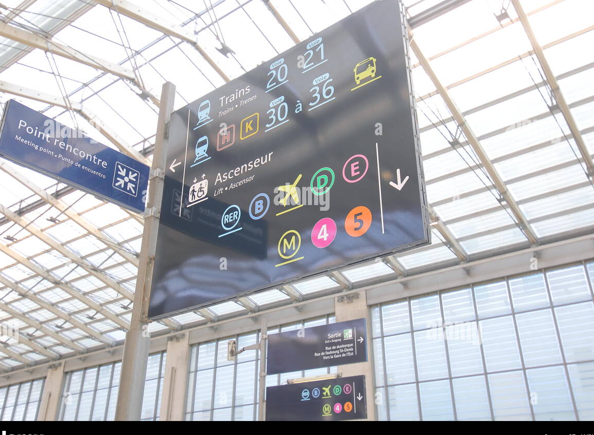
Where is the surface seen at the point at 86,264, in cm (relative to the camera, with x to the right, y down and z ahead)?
(-1087, 242, 2822)

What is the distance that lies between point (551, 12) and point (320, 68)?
11.7 metres

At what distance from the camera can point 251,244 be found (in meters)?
5.97

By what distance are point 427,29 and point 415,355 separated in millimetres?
13211

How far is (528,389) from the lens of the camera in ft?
65.6

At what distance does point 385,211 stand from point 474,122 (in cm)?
1451

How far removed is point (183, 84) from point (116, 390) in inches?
830

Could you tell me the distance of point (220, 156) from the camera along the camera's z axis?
23.1 feet

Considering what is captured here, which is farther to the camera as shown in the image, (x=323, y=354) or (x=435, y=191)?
(x=435, y=191)

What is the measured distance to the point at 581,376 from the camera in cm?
1928

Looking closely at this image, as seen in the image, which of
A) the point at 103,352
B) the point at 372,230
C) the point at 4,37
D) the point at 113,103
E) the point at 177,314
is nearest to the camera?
the point at 372,230

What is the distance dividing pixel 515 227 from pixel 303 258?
1840 centimetres

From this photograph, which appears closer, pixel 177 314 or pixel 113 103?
pixel 177 314

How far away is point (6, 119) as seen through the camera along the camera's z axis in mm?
6789

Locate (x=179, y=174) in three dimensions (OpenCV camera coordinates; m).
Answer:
(-1.63, -0.60, 7.58)

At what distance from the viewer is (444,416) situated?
69.5ft

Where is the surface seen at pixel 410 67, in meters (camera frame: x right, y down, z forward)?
(1.17, -1.55, 5.62)

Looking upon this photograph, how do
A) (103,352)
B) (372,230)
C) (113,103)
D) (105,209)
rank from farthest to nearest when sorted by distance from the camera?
(103,352)
(105,209)
(113,103)
(372,230)

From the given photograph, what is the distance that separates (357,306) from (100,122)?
13.5 m

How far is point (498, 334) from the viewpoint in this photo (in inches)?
838

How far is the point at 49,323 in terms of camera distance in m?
34.1

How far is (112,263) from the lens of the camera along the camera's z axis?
28084mm
